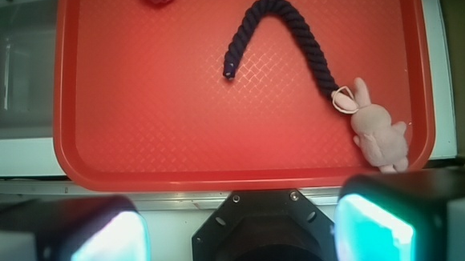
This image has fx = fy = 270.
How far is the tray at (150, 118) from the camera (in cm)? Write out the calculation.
Real size ≈ 44.5 cm
Edges: (56, 58), (427, 58)
Apparent size = 427 − 56 = 371 px
Distance from the camera = focal length × real size ÷ apparent size = 270 × 44.5 ÷ 371 = 32.4 cm
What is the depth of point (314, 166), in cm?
30.9
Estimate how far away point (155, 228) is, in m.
0.32
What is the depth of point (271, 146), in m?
0.31
